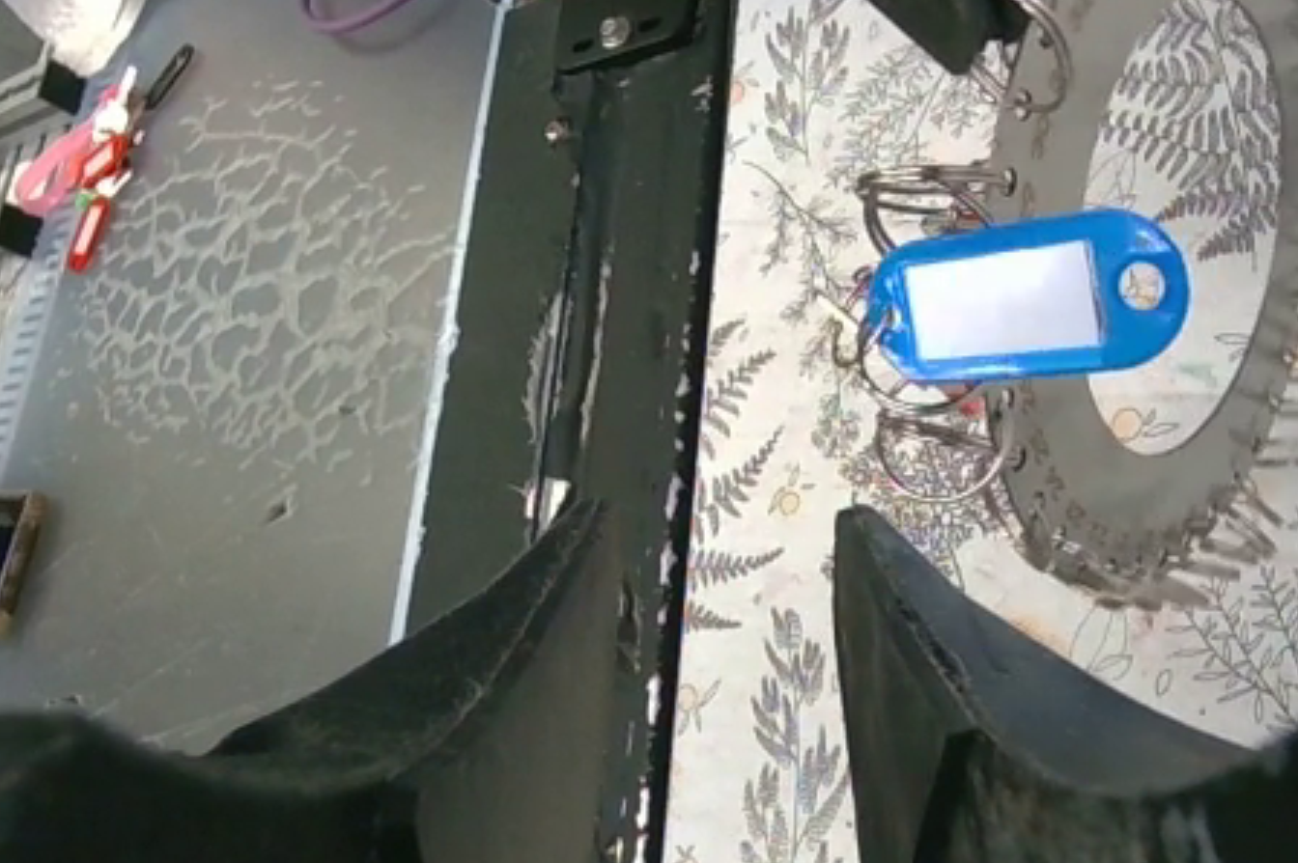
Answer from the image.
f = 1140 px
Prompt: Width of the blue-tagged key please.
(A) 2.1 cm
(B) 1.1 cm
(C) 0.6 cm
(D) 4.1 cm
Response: A

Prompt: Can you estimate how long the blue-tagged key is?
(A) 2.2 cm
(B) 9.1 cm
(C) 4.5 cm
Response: C

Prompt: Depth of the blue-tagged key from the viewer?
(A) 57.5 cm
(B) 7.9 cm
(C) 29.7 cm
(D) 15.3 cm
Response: D

